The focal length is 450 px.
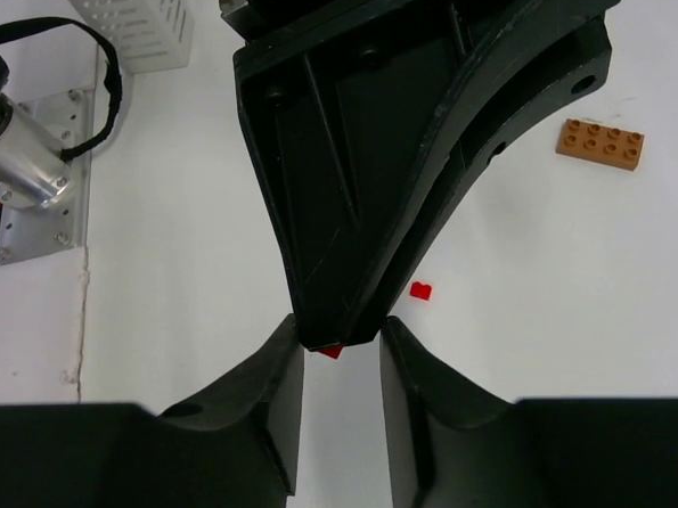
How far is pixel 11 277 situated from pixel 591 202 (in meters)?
0.525

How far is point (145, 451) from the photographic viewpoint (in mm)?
37

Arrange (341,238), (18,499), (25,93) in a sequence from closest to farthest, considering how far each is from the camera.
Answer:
(18,499)
(341,238)
(25,93)

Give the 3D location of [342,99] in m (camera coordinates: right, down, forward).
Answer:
(0.001, -0.043, 0.127)

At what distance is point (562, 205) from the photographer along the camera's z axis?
14.44 inches

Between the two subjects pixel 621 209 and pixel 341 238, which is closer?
pixel 341 238

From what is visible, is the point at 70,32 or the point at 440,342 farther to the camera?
the point at 70,32

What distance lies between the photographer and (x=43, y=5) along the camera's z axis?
0.584 m

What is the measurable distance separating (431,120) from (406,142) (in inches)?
0.40

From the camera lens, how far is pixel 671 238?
34.1 cm

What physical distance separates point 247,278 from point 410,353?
0.975 ft

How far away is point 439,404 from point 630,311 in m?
0.319

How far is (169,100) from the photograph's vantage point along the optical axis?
490mm

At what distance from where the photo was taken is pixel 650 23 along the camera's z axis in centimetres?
42.5

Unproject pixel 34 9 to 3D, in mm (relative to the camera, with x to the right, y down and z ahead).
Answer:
(-388, -311, 583)

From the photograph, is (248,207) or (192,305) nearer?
(192,305)

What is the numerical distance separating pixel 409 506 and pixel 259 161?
0.307 feet

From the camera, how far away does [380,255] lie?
121mm

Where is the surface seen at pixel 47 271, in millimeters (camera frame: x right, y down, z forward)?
(-272, 17, 421)

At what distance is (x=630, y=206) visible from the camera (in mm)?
357

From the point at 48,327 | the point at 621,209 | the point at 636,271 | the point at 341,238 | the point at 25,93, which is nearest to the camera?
the point at 341,238

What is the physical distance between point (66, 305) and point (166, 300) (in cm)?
9.4

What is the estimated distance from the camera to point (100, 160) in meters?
0.472
